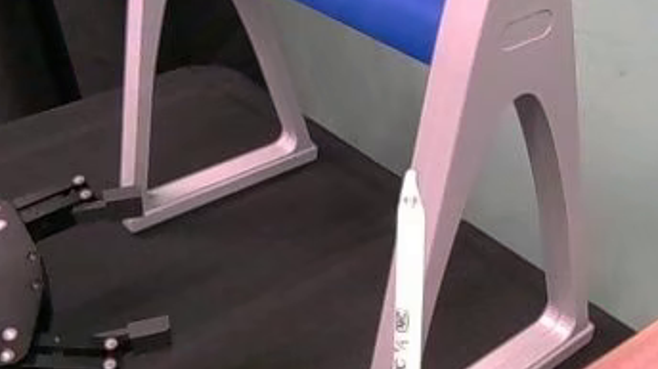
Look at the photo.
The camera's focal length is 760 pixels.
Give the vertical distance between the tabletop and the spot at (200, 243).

~0 mm

